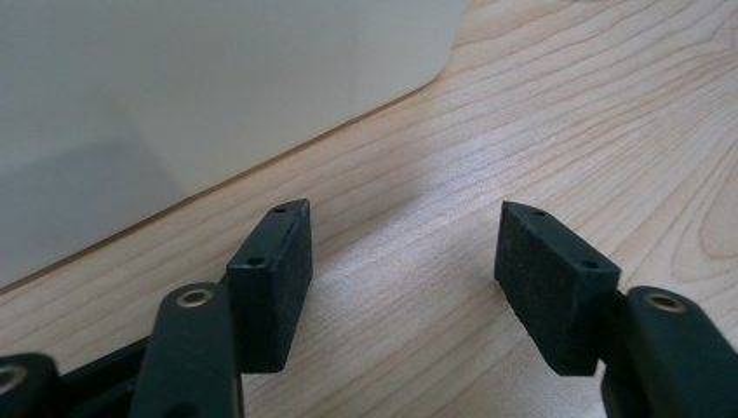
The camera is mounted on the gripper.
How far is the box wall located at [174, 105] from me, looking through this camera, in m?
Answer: 0.083
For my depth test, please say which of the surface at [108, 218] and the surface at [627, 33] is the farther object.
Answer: surface at [627, 33]
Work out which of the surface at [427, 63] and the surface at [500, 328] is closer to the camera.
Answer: surface at [500, 328]
